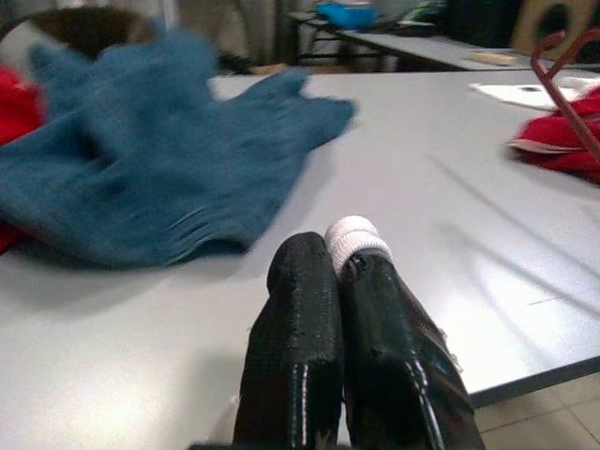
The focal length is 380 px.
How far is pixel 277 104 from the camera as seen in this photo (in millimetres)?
405

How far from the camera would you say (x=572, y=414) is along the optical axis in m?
0.926

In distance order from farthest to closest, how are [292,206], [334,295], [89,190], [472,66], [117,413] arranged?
[472,66]
[292,206]
[89,190]
[117,413]
[334,295]

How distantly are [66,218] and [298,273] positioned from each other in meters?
0.183

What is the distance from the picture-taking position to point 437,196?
34.1 cm

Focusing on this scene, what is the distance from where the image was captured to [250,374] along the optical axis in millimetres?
61

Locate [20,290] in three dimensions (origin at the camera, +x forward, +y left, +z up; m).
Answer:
(0.215, 0.159, -0.035)

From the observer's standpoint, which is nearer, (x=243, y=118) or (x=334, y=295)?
(x=334, y=295)

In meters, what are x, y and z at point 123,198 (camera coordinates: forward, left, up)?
(0.222, 0.105, 0.016)

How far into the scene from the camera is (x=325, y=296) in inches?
2.63

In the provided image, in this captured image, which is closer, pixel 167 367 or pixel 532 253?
pixel 167 367

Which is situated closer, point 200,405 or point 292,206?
point 200,405

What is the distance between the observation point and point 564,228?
308 millimetres

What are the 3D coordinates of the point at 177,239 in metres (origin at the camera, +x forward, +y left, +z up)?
(0.233, 0.076, -0.008)

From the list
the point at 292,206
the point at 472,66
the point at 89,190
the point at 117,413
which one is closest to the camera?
the point at 117,413

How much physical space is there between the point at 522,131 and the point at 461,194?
0.529ft

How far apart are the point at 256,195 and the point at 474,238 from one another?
0.166 m

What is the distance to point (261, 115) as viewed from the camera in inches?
15.06

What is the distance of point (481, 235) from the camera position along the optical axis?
0.957 feet

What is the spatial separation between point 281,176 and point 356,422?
245 mm

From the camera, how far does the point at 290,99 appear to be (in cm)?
42.2

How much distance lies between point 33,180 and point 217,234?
109 mm
